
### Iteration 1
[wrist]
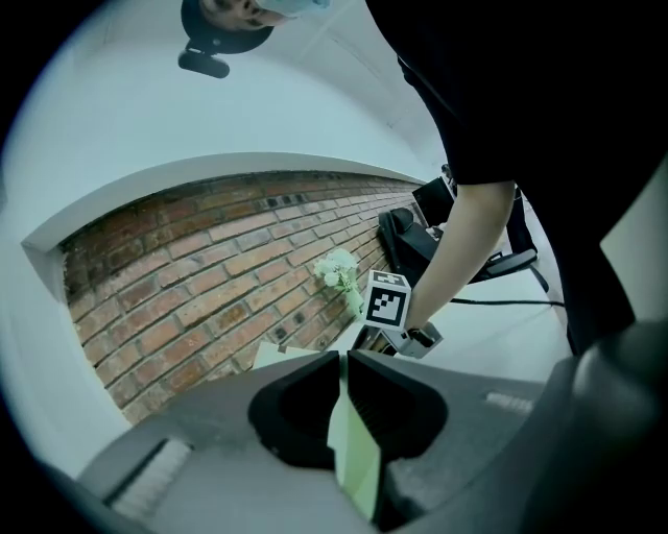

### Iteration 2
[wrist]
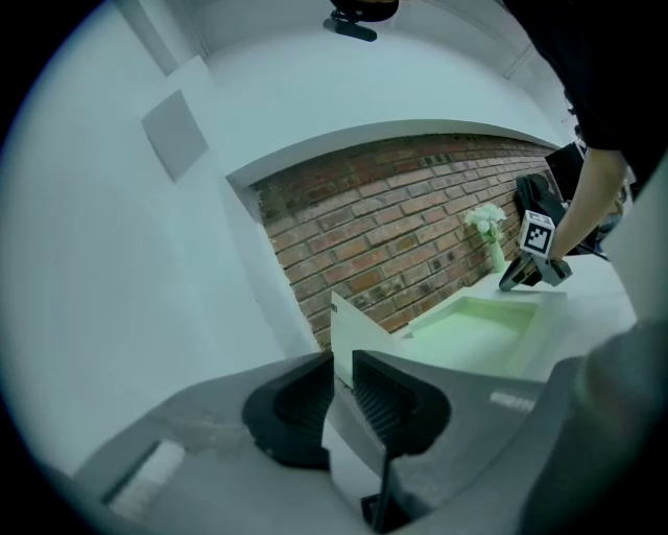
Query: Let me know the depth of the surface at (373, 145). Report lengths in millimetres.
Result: That's 524 mm.
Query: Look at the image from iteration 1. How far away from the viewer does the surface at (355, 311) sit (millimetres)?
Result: The depth is 575 mm.
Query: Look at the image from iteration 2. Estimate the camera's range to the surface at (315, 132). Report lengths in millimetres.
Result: Its depth is about 359 mm.
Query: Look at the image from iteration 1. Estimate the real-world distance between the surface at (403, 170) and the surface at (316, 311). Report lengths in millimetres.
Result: Approximately 1649 mm.
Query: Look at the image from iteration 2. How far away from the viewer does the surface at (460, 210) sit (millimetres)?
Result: It's roughly 542 mm from the lens.
